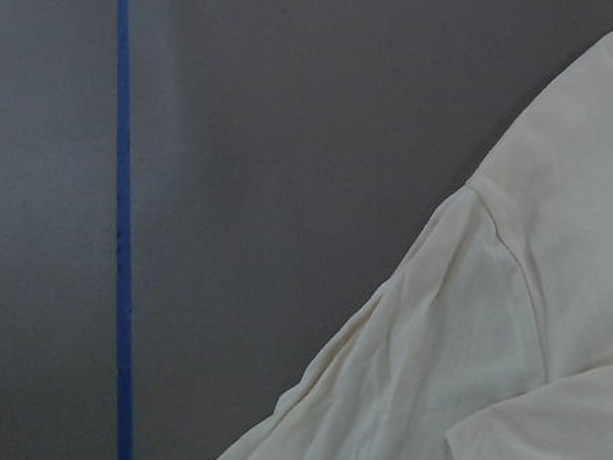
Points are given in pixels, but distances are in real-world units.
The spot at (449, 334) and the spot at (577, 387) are 62 millimeters apart.
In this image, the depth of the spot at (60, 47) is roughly 472 millimeters.
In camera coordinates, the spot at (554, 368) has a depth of 278 millimeters.
